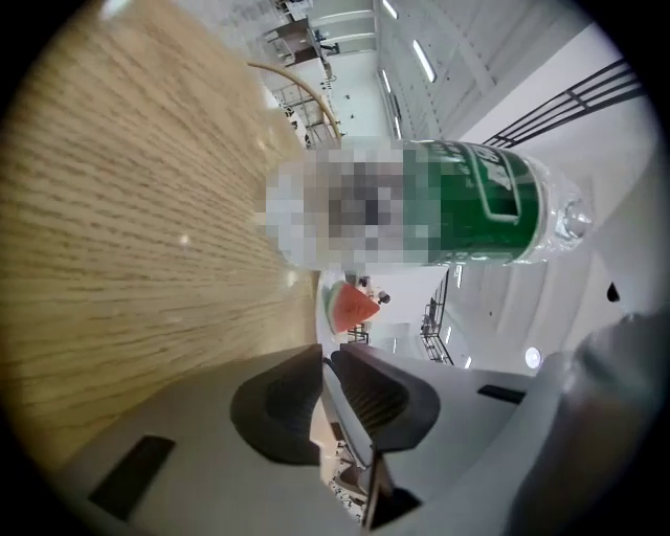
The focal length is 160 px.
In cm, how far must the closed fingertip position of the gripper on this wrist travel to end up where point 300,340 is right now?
4.3

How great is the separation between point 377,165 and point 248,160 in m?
0.07

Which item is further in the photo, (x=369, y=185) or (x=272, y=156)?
(x=272, y=156)

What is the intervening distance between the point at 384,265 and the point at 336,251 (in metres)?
0.03

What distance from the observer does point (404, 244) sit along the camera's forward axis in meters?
0.08

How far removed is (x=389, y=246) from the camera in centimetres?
8.0

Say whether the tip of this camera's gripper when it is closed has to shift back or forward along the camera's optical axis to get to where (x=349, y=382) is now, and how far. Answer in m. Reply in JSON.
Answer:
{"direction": "back", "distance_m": 0.022}

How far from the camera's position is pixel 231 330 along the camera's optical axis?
6.5 centimetres

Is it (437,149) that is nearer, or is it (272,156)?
(437,149)

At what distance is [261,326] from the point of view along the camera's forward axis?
8.5 cm

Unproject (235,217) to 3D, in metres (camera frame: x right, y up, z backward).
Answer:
(-0.048, 0.025, -0.069)

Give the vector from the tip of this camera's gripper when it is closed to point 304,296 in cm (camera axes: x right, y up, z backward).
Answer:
(-3.4, 2.6, -3.1)

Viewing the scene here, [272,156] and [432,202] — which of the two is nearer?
[432,202]

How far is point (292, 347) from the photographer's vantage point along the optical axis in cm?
11.6

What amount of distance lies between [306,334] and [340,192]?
0.12 m

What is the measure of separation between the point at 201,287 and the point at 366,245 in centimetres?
8.0

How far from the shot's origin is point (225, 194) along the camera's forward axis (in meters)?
0.06

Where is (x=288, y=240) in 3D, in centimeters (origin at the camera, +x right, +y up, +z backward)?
(-2.8, 1.7, -9.5)

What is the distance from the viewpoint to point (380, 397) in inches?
2.40

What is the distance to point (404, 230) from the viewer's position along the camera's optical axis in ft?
0.24

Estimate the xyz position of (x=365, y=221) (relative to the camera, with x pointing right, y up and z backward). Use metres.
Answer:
(0.016, 0.023, -0.076)

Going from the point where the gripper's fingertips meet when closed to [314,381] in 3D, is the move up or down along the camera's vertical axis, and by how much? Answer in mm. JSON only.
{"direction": "down", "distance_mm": 21}

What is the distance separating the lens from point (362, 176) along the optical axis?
0.07 m

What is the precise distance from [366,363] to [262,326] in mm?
62

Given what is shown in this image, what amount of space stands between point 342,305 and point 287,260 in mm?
105
